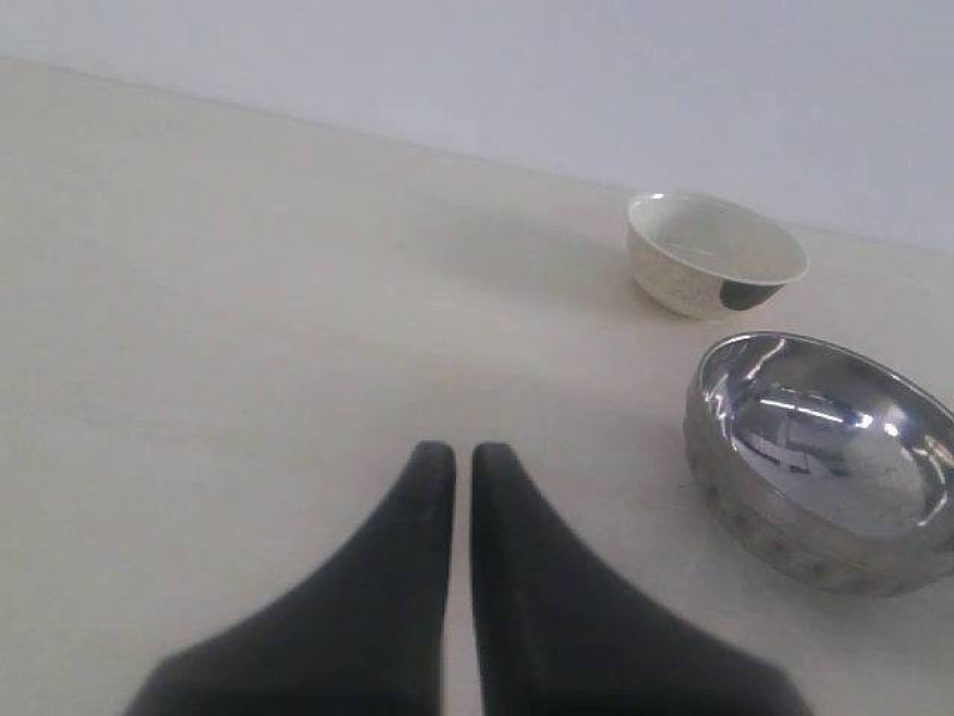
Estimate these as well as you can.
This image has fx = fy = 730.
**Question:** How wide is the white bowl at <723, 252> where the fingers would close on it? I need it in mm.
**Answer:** 116 mm

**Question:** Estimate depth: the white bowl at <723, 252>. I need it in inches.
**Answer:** 21.2 in

